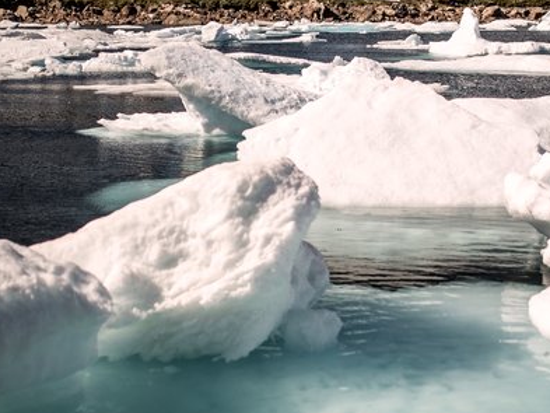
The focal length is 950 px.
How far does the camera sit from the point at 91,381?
8.56 meters

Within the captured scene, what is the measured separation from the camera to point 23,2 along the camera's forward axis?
73337mm

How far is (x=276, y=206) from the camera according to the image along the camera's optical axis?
873 cm

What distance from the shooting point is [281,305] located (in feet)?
29.5

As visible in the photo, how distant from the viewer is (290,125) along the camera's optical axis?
16171mm

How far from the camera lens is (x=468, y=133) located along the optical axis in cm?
1496

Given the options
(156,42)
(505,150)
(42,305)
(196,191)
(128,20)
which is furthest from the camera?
(128,20)

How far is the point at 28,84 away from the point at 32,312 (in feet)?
96.8

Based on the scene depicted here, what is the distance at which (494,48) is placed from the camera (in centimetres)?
4552

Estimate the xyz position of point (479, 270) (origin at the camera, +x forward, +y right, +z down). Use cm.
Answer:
(1175, 254, 80)

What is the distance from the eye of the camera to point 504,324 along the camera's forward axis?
32.1 ft

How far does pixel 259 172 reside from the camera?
8.81 meters

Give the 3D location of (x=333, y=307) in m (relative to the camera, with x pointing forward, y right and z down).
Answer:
(10.34, 0.64, 1.08)

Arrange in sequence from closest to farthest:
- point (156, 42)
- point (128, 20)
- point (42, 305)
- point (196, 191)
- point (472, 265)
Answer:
point (42, 305), point (196, 191), point (472, 265), point (156, 42), point (128, 20)

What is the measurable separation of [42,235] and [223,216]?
5695 mm

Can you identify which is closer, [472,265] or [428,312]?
[428,312]

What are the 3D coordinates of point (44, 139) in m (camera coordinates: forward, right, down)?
(22.85, -5.41, -1.60)

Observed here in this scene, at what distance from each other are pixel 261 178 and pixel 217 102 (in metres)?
11.5

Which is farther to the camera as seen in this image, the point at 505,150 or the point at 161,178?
the point at 161,178

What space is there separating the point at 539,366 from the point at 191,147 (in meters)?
13.7

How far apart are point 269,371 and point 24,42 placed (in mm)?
38019

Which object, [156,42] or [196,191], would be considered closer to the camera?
[196,191]

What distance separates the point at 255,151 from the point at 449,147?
10.7ft
